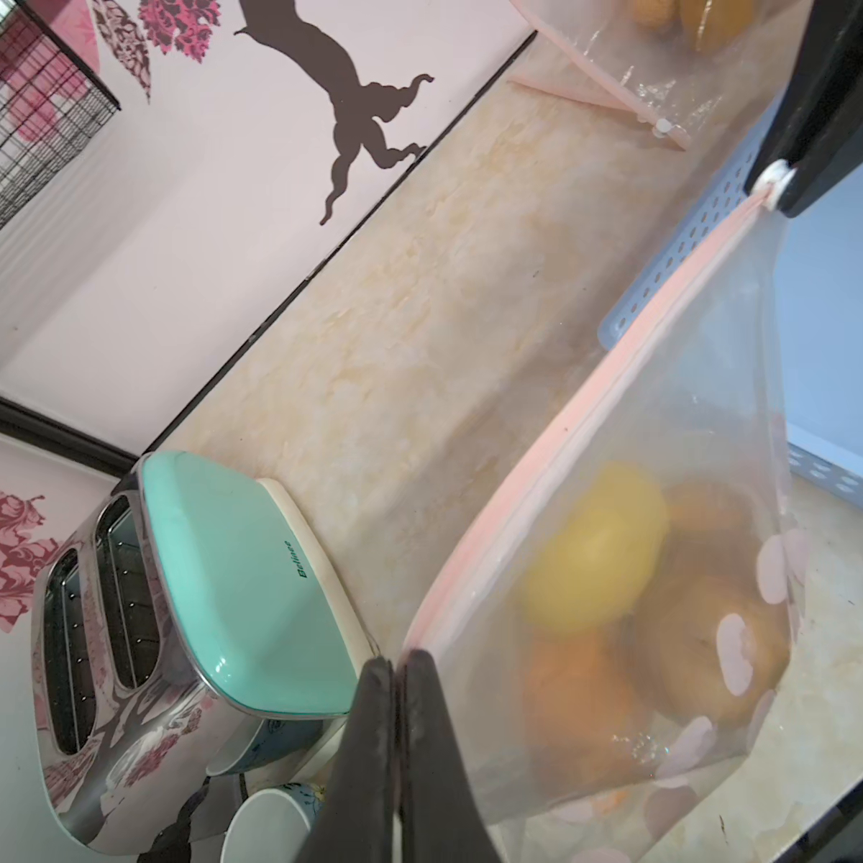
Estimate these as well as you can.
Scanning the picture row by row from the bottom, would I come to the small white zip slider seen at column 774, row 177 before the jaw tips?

no

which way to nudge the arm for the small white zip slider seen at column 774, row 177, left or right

right

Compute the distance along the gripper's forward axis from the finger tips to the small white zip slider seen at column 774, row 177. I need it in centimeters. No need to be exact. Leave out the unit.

13

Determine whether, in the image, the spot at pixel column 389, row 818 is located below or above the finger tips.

below

